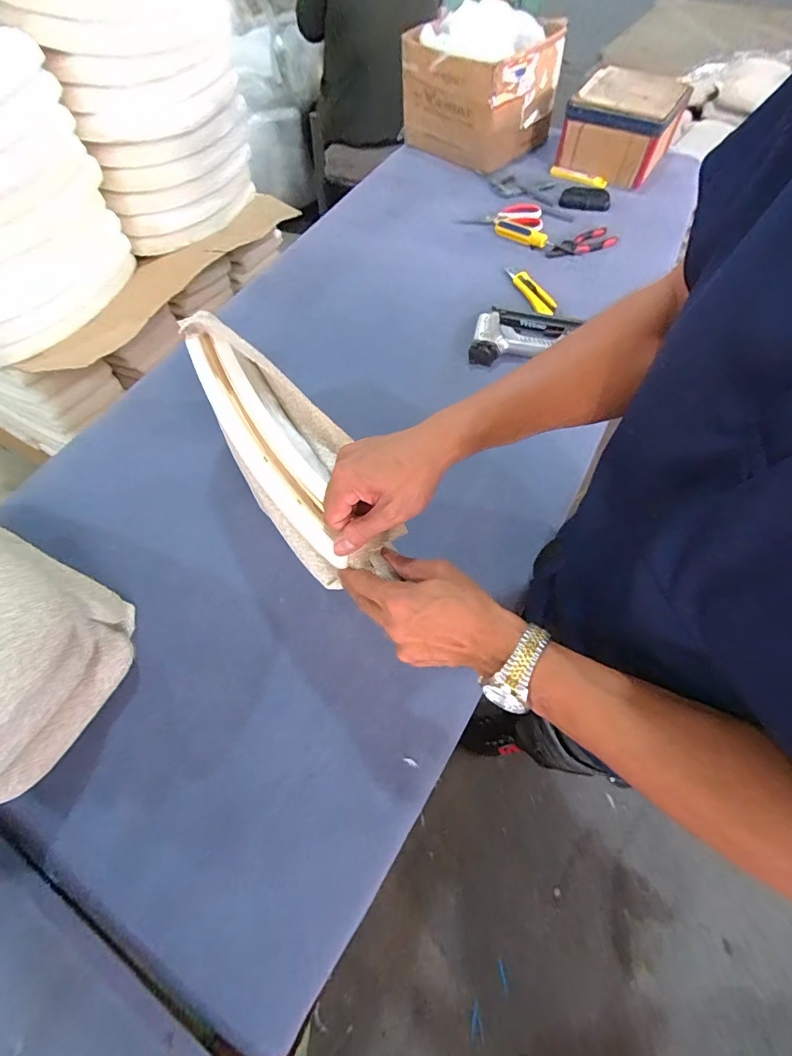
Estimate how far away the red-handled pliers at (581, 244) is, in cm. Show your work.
Opposite edges: (546, 255), (617, 236)
True size parallel to the image plane: about 15.5 cm
Size in the image = sqrt((617 - 546)^2 + (255 - 236)^2) = 73 px
Focal length: about 430 px
Distance from the camera = focal length * true size / size in the image = 430 * 15.5 / 73 = 91.3 cm
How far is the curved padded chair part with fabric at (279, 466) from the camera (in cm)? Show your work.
Opposite edges: (206, 312), (364, 568)
True size parallel to the image plane: about 32.3 cm
Size in the image = sqrt((364 - 206)^2 + (568 - 312)^2) = 301 px
Distance from the camera = focal length * true size / size in the image = 430 * 32.3 / 301 = 46.1 cm
